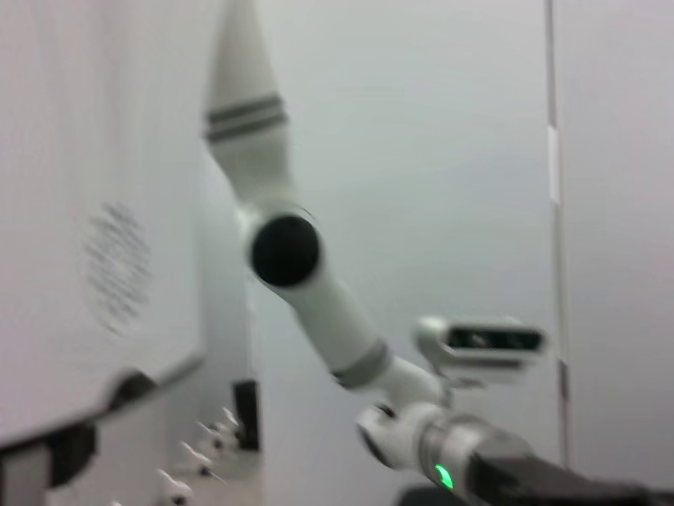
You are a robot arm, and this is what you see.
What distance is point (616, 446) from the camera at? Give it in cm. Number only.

74.6

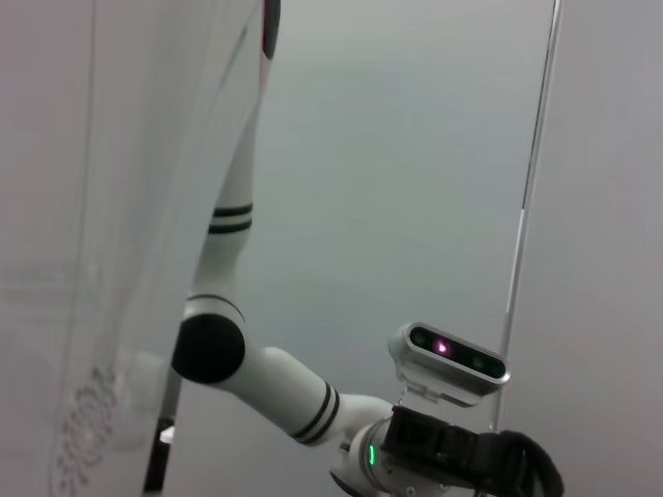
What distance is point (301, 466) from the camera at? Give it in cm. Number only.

75.4

